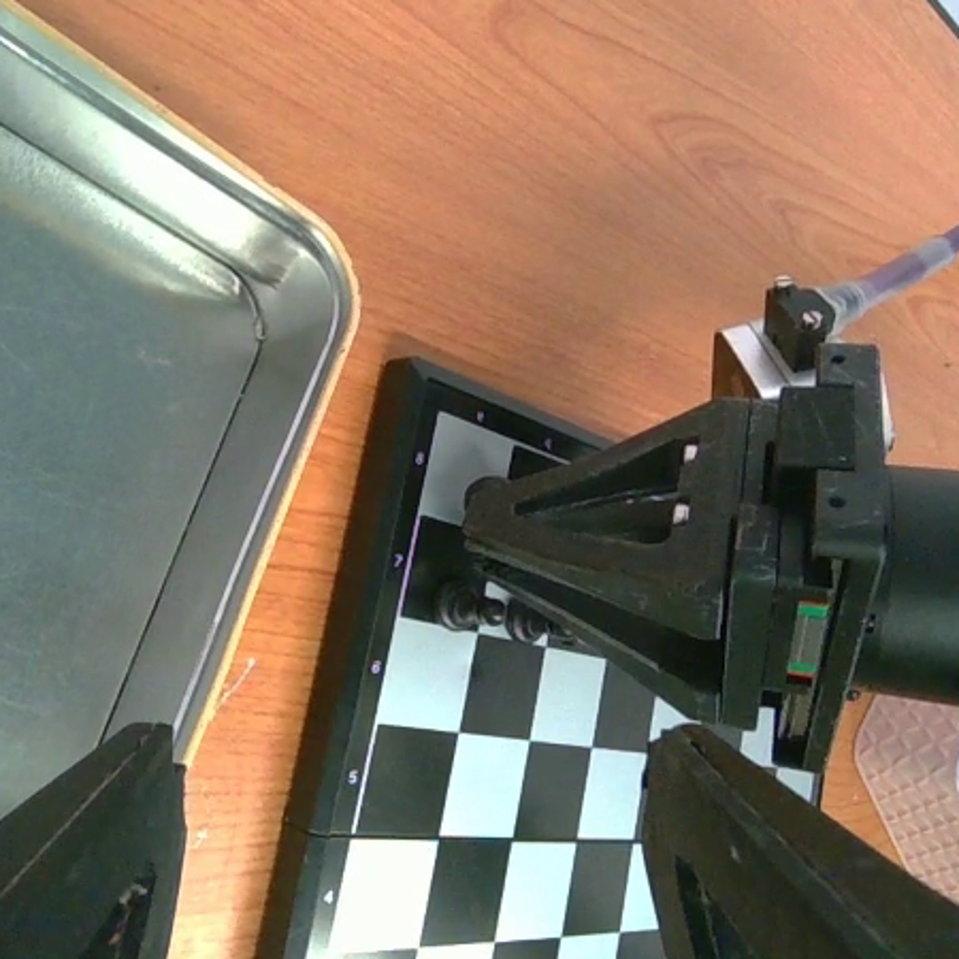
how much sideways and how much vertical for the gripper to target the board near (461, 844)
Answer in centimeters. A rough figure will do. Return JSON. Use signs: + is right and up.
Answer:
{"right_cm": 2, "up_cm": -14}
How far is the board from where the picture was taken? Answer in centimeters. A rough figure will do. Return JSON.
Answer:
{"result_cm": 26}
